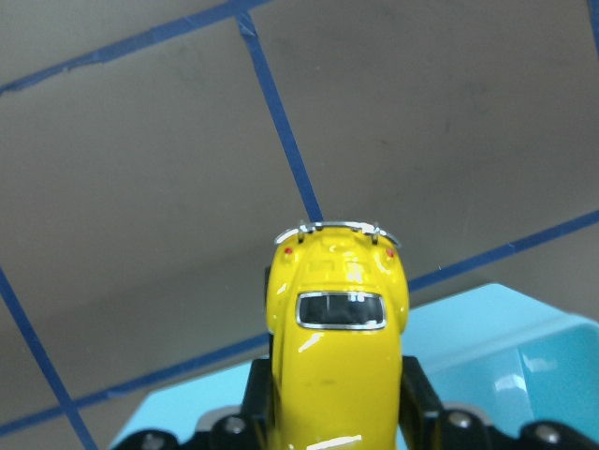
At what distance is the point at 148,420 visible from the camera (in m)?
0.30

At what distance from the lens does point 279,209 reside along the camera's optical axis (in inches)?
12.81

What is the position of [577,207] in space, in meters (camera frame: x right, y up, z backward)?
(0.210, 0.011, -0.333)

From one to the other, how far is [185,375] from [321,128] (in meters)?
0.22

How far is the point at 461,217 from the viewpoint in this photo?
33.2 centimetres

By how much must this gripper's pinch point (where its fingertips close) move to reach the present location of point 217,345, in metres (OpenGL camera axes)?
(-0.080, -0.038, -0.184)

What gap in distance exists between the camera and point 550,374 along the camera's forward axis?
12.48 inches

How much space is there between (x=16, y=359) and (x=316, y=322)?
32.1 centimetres

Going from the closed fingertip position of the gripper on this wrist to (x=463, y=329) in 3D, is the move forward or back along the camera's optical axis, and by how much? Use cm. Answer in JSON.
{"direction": "forward", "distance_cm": 12.0}

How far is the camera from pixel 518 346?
0.808ft

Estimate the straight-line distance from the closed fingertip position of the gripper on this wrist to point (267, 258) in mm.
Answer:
180

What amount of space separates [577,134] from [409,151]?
0.13 m

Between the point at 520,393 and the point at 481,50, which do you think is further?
the point at 520,393

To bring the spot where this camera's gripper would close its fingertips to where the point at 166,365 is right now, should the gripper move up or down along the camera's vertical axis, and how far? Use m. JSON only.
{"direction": "down", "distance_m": 0.054}

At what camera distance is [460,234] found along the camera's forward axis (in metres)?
0.33

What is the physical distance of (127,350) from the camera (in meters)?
0.34

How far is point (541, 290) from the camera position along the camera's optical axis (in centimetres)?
34.5

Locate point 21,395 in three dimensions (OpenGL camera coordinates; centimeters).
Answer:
(-22.7, -13.9, -34.5)

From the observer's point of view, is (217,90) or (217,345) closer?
(217,90)

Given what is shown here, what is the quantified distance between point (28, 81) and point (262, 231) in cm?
19.5

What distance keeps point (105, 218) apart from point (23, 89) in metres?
0.10

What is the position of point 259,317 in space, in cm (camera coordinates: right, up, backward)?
(-3.6, -7.5, -34.1)

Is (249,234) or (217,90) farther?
(249,234)

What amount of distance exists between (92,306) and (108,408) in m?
0.09

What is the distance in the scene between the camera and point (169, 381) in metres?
0.35
